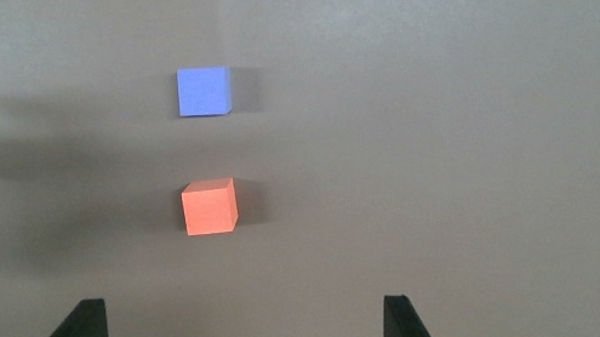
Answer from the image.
> If you convert top-origin pixel y to y-up coordinates using y' = height - y, which has the smaller y', the orange block at [207, 199] or the blue block at [203, 86]?
The orange block
> If this photo were flipped upside down, would the blue block at [203, 86] appear below the orange block at [207, 199]?
Yes
> With 12 o'clock as straight ahead, which is closer to the direction of the orange block at [207, 199] for a viewer in front of the camera looking back at it: 9 o'clock or 3 o'clock?
3 o'clock
